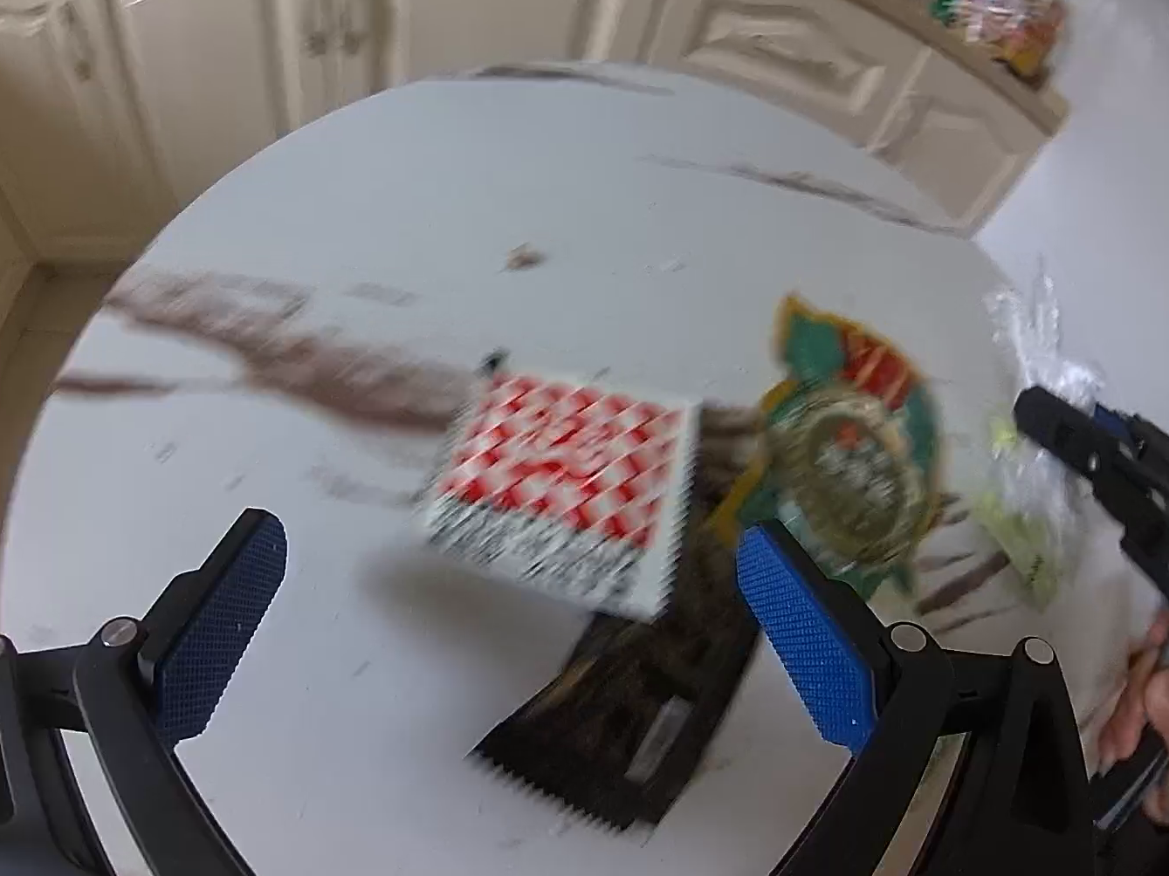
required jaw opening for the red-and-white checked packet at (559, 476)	87 millimeters
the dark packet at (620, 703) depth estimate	148 millimeters
